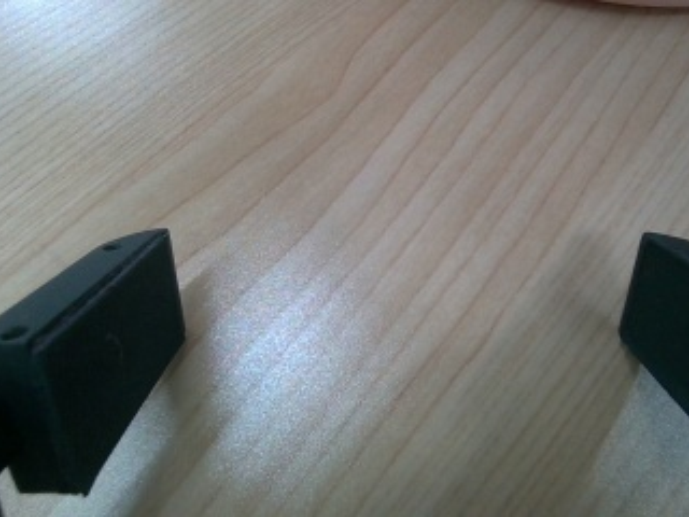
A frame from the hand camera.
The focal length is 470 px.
Estimate the distance from the camera to the spot at pixel [222, 474].
1: 0.013 m
2: 0.048 m
3: 0.092 m
4: 0.025 m
3
I'd like the distance from the camera to the spot at pixel [201, 283].
1: 0.215 m
2: 0.107 m
2
Taking depth into account, what's the distance between the spot at pixel [507, 347] and the spot at pixel [222, 474]?
1: 0.219 m
2: 0.118 m
3: 0.063 m
4: 0.409 m
3
depth of the spot at pixel [199, 89]
1: 0.129 m
2: 0.198 m
1
Does the spot at pixel [507, 347] fall at a range of less than 0.14 m from the camera?
1: Yes
2: No
1
How far away from the viewer does the spot at pixel [530, 300] sit?
1: 0.214 m
2: 0.103 m
3: 0.071 m
4: 0.148 m
2
Find the distance between the spot at pixel [586, 421] and the camera.
1: 0.092 m
2: 0.043 m
1
